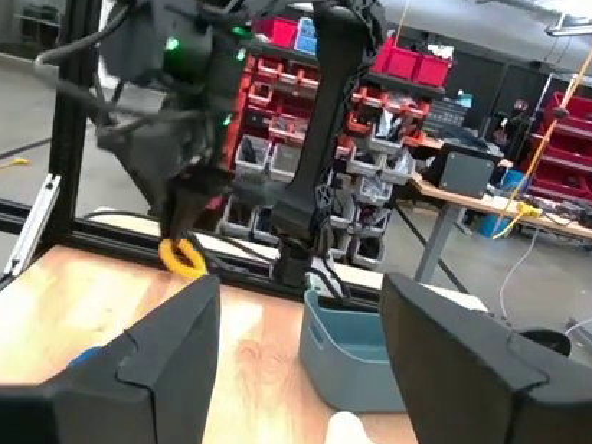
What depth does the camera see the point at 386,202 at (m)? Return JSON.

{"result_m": 2.31}

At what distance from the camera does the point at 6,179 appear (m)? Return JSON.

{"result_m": 2.84}

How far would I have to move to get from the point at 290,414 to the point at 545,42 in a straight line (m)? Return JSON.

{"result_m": 5.43}

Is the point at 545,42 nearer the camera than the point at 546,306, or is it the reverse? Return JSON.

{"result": "point at 546,306"}

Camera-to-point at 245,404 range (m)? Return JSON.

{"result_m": 0.48}

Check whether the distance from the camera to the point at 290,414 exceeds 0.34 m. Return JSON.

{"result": true}

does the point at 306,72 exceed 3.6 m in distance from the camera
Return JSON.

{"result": false}

